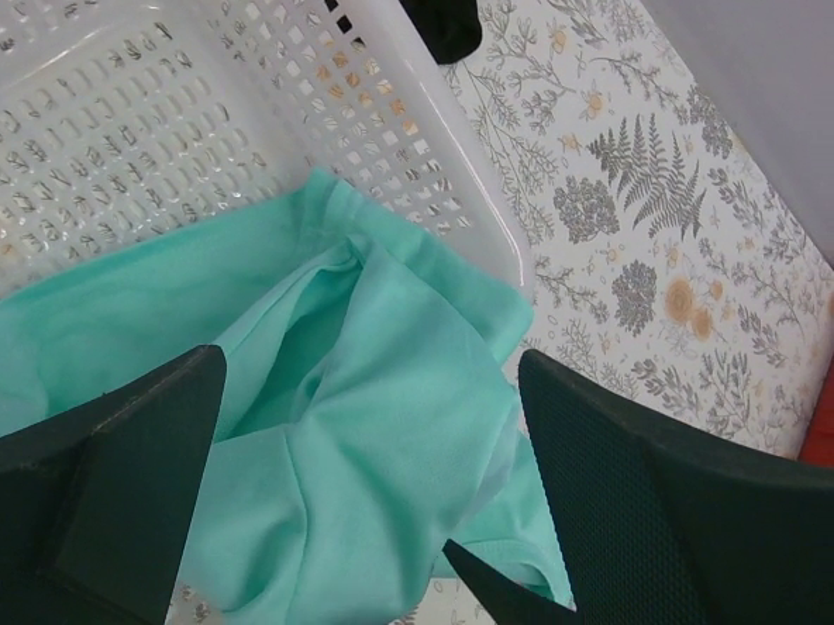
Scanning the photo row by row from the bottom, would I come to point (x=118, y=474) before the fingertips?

Yes.

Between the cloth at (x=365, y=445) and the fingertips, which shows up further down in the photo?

The cloth at (x=365, y=445).

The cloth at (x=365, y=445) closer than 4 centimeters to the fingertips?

No.

